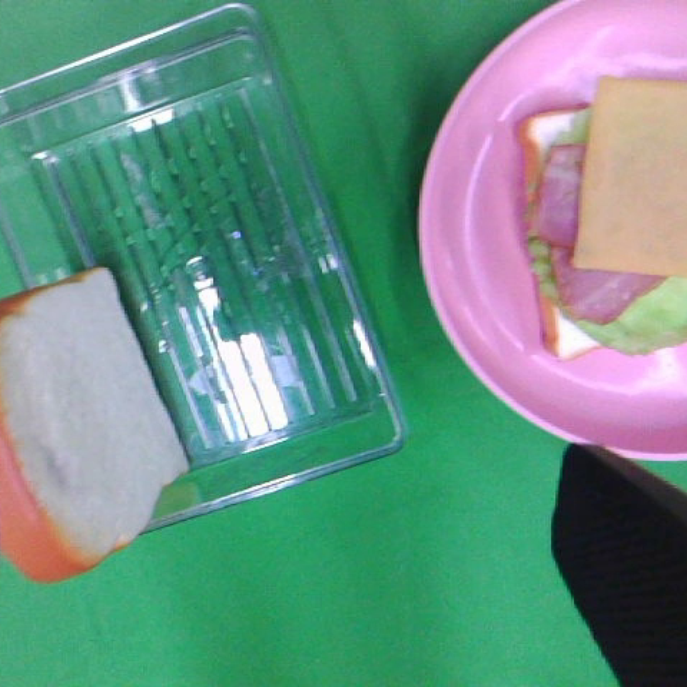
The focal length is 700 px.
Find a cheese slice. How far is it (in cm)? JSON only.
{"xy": [656, 215], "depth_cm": 29.9}
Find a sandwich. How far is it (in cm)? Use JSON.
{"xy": [627, 171], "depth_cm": 29.9}
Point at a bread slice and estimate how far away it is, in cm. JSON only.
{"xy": [45, 387], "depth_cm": 24.2}
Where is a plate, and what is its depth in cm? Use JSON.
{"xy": [659, 407], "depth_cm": 33.1}
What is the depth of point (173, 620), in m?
0.363
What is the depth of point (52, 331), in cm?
25.9
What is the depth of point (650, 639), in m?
0.096
